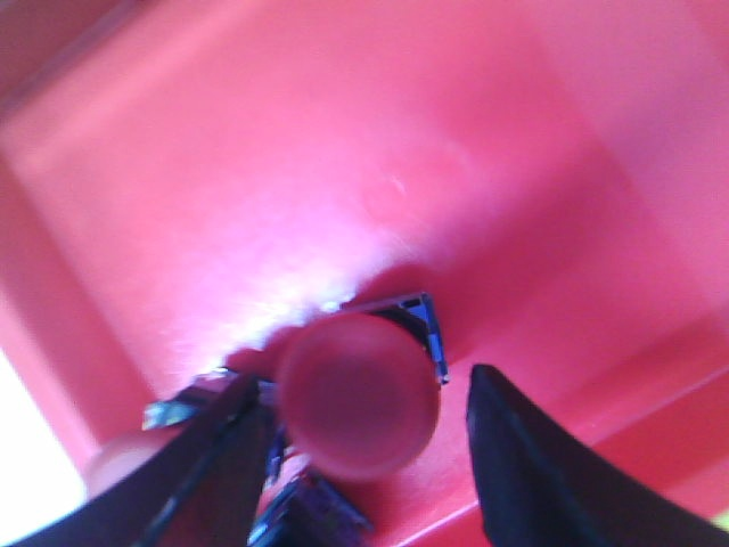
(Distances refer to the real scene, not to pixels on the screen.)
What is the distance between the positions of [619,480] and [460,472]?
138mm

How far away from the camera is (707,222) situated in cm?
18.8

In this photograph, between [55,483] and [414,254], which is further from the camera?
[55,483]

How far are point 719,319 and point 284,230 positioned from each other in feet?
0.500

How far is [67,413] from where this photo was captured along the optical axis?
0.628ft

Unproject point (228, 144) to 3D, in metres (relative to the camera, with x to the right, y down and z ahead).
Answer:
(-0.049, -0.043, 0.209)

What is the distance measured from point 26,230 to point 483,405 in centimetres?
18.1

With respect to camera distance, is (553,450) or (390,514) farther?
(390,514)

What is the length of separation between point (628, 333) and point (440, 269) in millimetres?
67

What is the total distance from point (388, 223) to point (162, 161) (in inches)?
3.51

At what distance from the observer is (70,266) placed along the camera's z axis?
0.212 meters

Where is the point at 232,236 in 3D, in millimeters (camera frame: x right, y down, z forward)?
(-48, -9, 210)

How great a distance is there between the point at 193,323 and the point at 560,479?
0.166 metres

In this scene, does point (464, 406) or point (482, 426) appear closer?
point (482, 426)

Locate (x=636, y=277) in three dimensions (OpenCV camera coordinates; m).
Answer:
(0.093, 0.006, 0.192)

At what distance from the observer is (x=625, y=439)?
0.627 feet

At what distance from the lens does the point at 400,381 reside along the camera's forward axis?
127 mm

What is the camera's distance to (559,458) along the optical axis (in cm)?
7.9

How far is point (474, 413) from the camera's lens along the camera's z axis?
0.109 meters

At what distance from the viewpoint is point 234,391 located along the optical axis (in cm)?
10.2

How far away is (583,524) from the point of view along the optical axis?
0.209 ft

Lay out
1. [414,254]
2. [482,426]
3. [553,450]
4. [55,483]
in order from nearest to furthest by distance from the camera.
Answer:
[553,450], [482,426], [414,254], [55,483]

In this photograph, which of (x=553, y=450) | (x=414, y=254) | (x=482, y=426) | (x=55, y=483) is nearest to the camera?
(x=553, y=450)
